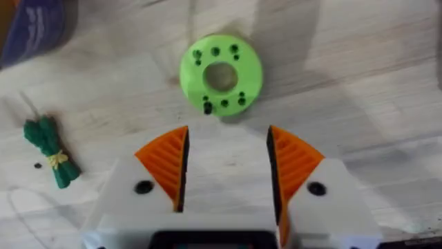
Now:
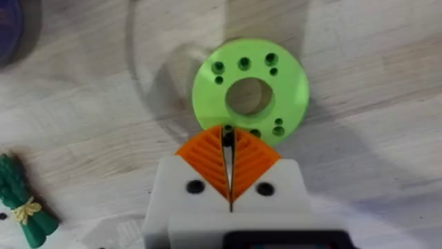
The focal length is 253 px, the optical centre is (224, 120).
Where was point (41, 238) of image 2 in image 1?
[67, 182]
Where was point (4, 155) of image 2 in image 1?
[44, 116]
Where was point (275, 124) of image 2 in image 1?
[239, 96]
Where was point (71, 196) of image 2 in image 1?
[90, 151]
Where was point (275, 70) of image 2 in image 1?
[237, 56]
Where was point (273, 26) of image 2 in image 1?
[239, 26]
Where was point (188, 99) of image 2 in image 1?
[178, 77]
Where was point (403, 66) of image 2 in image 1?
[333, 57]
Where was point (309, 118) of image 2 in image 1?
[267, 95]
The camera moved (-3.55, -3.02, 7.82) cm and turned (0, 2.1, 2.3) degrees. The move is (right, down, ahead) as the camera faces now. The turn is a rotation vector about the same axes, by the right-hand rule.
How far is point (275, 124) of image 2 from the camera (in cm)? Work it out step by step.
Same point in image 1: (239, 96)
Lens distortion: small
Corrected for the turn = (239, 96) rotated by (0, -2.1, -2.3) degrees = (229, 96)
Shift in x = 229 - 275 = -46 px
Pixels from centre = 229 - 224 = 5 px
Depth = (focal length · move right - pixels from centre · move ahead) / shift = (253 · (-3.55) - 5 · 7.82) / (-46) = (-898.15 - 39.1) / (-46) = -937.25 / (-46) = 20.4 cm
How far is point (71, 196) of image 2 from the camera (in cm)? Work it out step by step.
Same point in image 1: (90, 151)
Lens distortion: small
Corrected for the turn = (90, 151) rotated by (0, -2.1, -2.3) degrees = (79, 157)
Shift in y = 157 - 196 = -39 px
Pixels from centre = 157 - 120 = 37 px
Depth = (focal length · move down - pixels from centre · move ahead) / shift = (253 · (-3.02) - 37 · 7.82) / (-39) = (-764.06 - 289.34) / (-39) = -1053.4 / (-39) = 27.0 cm
